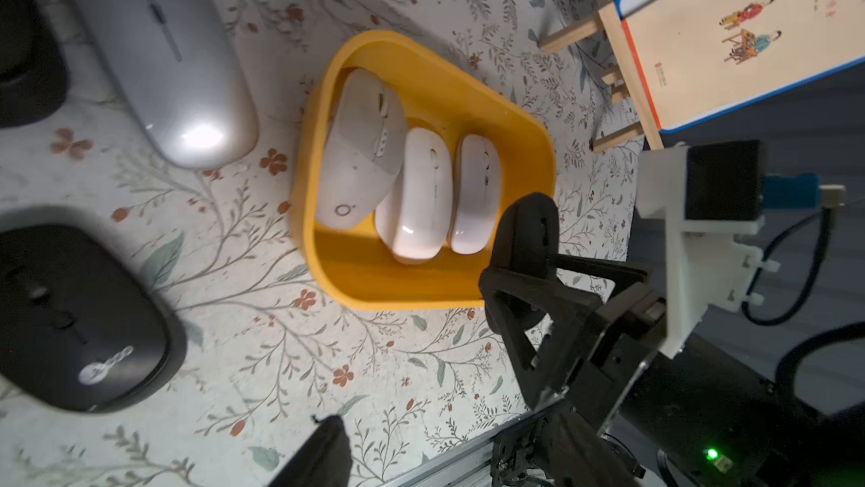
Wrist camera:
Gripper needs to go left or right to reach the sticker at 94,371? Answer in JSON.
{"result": "left"}

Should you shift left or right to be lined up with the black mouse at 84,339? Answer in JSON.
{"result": "left"}

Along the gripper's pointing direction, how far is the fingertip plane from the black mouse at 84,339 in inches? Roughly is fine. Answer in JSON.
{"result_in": 2}

